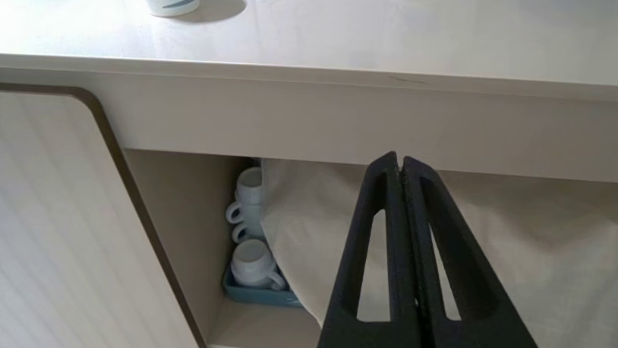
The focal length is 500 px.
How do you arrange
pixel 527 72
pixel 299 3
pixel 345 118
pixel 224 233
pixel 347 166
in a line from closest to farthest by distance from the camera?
pixel 527 72
pixel 345 118
pixel 299 3
pixel 347 166
pixel 224 233

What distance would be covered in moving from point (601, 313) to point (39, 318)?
2.723 ft

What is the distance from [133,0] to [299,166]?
320mm

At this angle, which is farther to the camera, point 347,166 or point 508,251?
point 347,166

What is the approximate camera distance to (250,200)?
0.80 m

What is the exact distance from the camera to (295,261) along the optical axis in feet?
2.42

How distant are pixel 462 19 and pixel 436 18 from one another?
2.5 cm

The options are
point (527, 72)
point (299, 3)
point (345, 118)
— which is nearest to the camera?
point (527, 72)

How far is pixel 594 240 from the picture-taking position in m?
0.62

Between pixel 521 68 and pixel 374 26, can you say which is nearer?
pixel 521 68

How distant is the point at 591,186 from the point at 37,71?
68.2 cm

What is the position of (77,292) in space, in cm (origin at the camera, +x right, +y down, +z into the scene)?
(-32.1, 16.7, 71.7)

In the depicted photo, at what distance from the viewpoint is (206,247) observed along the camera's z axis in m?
0.76

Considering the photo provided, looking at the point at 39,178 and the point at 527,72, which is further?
the point at 39,178

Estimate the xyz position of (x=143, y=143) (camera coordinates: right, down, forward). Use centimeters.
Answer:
(-16.5, -3.1, 51.9)

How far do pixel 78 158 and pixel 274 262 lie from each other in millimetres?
363

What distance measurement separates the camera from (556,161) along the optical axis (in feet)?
1.39

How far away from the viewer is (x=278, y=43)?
0.45 meters

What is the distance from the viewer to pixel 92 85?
1.573ft

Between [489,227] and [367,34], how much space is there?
1.115ft

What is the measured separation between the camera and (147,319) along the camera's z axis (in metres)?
0.73

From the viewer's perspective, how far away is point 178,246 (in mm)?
666

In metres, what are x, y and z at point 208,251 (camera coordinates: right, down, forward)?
(-0.151, 0.118, 0.764)
